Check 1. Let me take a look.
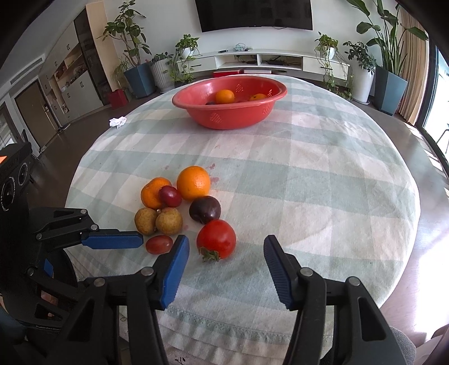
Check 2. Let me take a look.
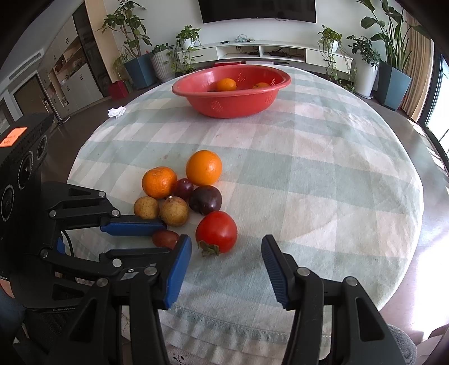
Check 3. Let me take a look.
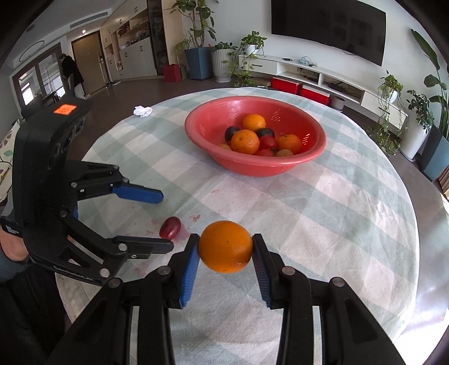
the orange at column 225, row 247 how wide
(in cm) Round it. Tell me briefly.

Looks like 4 cm.

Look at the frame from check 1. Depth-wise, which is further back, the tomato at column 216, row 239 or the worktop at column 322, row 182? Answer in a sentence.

The worktop is further.

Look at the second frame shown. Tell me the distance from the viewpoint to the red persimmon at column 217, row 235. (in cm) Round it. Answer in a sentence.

Its depth is about 12 cm.

